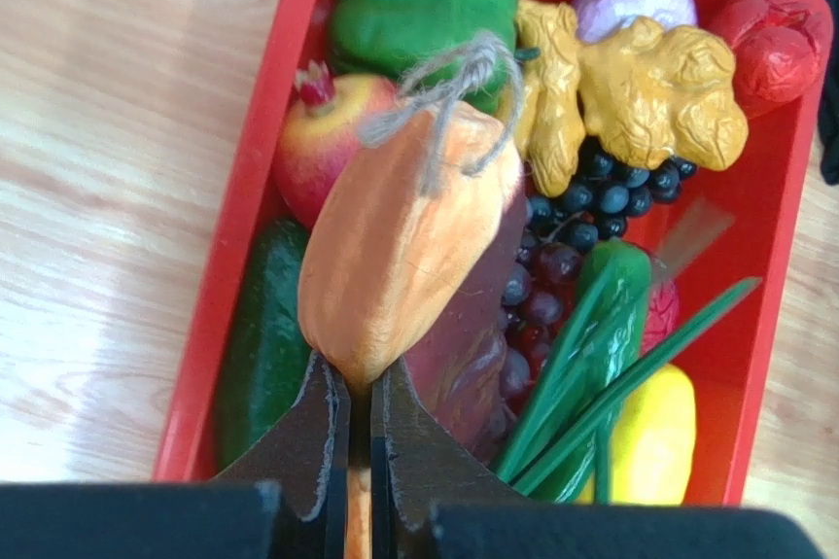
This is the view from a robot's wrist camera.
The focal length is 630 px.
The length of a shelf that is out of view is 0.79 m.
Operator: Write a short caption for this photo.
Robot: A robotic-style gripper holds a piece of pretend food above a bin of colourful produce.
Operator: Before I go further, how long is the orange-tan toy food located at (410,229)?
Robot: 5.5 cm
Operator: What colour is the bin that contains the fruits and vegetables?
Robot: Red
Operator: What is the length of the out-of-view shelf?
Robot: 0.79 m
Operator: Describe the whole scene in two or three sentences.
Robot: A dark gripper holds an orange-tan imitation food item with twine tied at one end. Below it, a bin holds an assortment of what look like artificial fruits and vegetables, including bunches of grapes and a knobbly ginger-like piece. The bin sits on a light wood-grain surface.
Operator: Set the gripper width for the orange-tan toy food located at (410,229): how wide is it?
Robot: 3.1 cm
